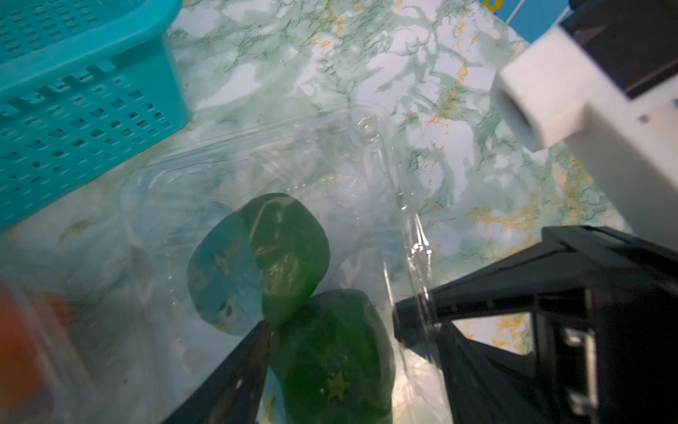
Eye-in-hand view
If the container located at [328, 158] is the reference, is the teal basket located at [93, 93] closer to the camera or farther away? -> Closer
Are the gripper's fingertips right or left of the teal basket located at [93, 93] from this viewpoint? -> Right
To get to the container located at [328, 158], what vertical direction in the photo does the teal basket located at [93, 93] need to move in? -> Down
